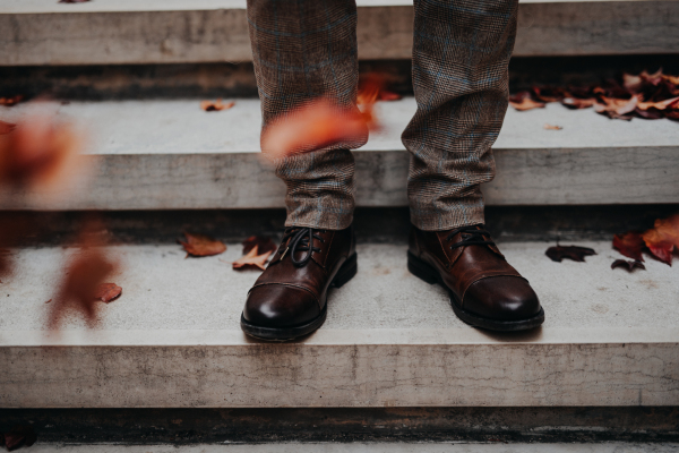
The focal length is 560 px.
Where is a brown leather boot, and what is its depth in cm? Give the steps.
Position in the image: (474, 278)
Endpoints: (412, 230), (538, 325)
Apparent span = √((538 - 412)² + (325 - 230)²) = 158 px
True span ≈ 21.1 cm
Distance = focal length · true span / apparent span = 560 · 21.1 / 158 = 74.8 cm
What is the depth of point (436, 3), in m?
0.717
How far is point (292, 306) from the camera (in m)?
0.699
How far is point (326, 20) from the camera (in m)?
0.700
